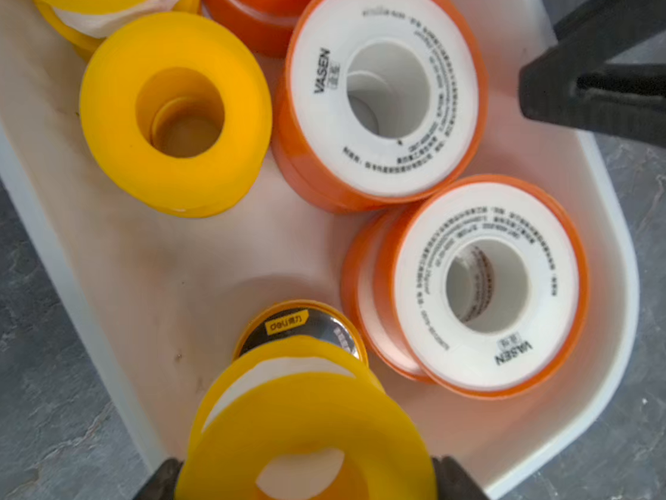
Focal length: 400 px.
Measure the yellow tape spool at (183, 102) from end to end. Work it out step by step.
Physical span ≈ 5.8 cm
Opposite edges: (125, 190), (230, 33)
Span in pixels = √((230 − 125)² + (190 − 33)²) = 189 px
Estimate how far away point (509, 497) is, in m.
0.198
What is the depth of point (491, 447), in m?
0.134
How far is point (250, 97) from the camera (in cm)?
13.0
